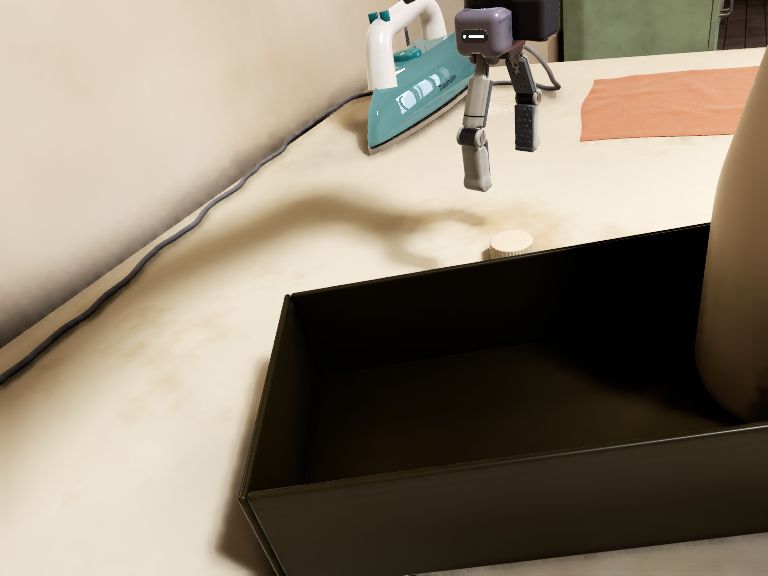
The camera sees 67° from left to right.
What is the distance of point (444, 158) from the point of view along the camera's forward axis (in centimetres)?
67.4

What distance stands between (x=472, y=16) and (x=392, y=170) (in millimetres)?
323

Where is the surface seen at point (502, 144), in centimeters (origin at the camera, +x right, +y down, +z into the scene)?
(13.8, -16.7, 67.5)

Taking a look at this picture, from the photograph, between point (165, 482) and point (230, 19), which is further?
point (230, 19)

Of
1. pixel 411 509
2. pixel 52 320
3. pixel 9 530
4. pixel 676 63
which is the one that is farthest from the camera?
pixel 676 63

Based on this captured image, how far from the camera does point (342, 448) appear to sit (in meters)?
0.34

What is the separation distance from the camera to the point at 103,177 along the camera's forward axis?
606 mm

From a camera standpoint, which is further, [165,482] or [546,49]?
[546,49]

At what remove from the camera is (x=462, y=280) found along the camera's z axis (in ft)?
1.16

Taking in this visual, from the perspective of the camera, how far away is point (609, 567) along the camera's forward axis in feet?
0.83

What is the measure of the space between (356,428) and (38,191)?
1.345 ft

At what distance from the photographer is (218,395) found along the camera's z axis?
0.40m

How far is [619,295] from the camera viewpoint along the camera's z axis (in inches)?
14.16

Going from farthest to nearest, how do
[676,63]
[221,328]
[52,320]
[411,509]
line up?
[676,63], [52,320], [221,328], [411,509]

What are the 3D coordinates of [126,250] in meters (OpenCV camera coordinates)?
(-0.284, -0.041, 0.640)

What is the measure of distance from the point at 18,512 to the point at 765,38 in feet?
14.23

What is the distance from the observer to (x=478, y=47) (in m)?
0.36

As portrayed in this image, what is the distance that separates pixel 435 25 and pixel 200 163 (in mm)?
397

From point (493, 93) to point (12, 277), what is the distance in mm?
647

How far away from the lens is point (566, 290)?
1.172 feet

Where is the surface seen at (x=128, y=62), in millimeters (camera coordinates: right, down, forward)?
(-271, -240, 617)

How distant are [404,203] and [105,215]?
1.035 ft

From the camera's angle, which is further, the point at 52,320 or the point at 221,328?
the point at 52,320
